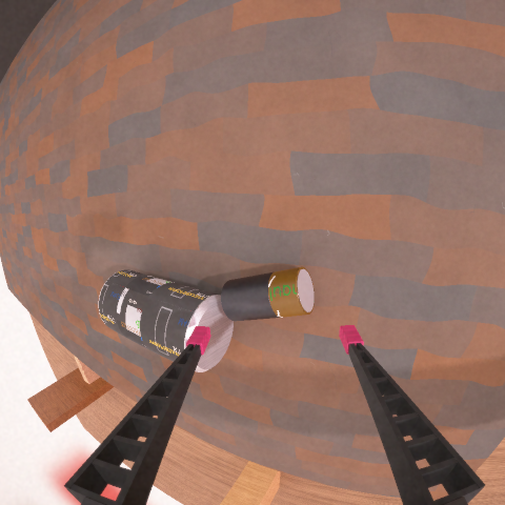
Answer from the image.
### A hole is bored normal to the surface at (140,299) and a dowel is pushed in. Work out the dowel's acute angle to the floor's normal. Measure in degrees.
52 degrees

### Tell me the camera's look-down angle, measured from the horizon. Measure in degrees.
58 degrees

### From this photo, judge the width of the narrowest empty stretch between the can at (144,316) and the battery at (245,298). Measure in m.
0.007 meters

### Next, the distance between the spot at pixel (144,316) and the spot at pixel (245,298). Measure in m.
0.085 meters

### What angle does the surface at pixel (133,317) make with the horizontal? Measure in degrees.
23 degrees

